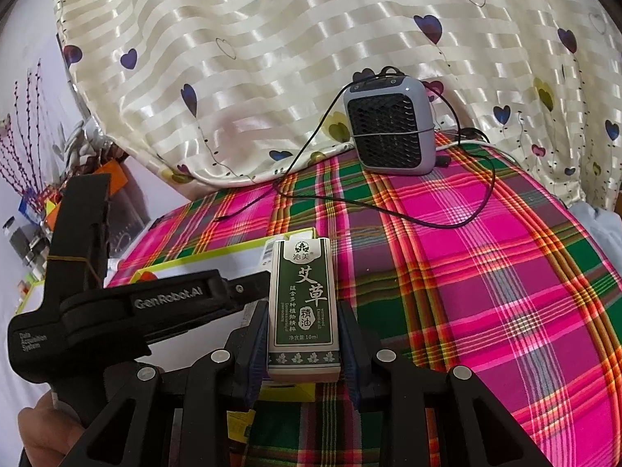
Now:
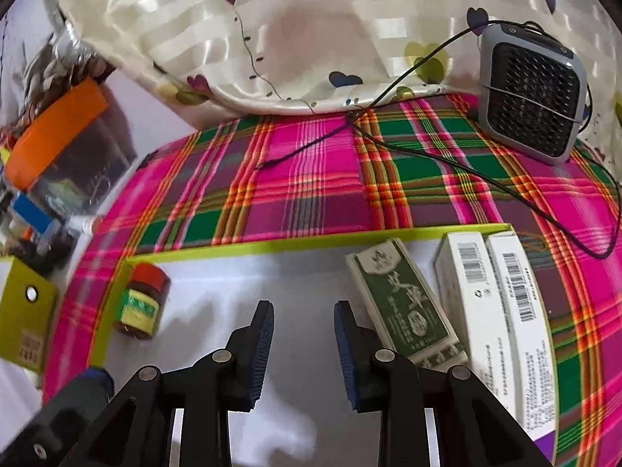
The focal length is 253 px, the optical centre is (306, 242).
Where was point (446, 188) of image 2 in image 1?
[316, 214]
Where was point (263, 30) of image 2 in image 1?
[216, 133]
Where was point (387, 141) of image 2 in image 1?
[295, 193]
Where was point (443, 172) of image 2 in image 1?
[316, 205]
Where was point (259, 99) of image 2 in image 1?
[221, 178]
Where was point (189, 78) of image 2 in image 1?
[178, 166]
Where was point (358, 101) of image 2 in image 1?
[282, 170]
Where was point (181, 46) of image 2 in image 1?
[172, 143]
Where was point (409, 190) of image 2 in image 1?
[292, 220]
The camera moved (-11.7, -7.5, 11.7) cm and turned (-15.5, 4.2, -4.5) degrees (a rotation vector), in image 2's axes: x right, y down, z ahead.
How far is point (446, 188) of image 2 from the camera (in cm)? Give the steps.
Same point in image 1: (316, 214)
Lens distortion: too large to triangulate
Depth by eye ≈ 17.8 cm
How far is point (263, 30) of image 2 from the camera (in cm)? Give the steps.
Same point in image 1: (216, 133)
Lens distortion: too large to triangulate
Depth by eye ≈ 18.8 cm
